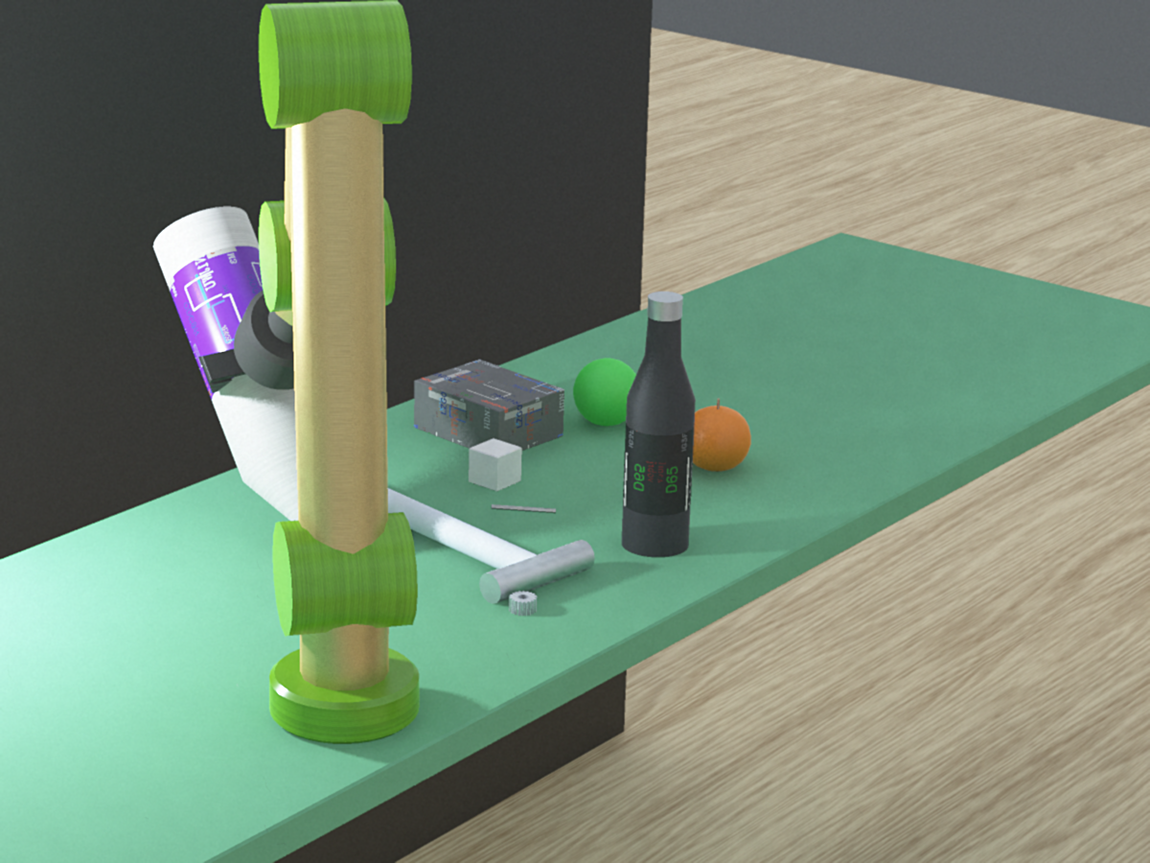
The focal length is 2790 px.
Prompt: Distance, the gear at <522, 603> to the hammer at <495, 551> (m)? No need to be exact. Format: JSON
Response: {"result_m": 0.1}

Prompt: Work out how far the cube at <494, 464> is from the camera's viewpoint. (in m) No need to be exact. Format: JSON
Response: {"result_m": 2.6}

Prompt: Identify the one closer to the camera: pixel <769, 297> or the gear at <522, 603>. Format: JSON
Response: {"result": "gear at <522, 603>"}

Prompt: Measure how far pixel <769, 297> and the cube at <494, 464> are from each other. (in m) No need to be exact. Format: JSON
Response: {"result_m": 0.7}

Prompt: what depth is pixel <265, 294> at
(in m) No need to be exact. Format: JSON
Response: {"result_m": 2.3}

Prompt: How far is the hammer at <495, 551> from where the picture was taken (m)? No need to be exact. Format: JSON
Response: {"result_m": 2.4}

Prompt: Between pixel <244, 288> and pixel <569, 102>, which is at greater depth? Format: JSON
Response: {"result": "pixel <569, 102>"}

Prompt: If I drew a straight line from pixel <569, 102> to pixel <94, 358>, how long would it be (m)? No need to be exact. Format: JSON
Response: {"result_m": 0.8}

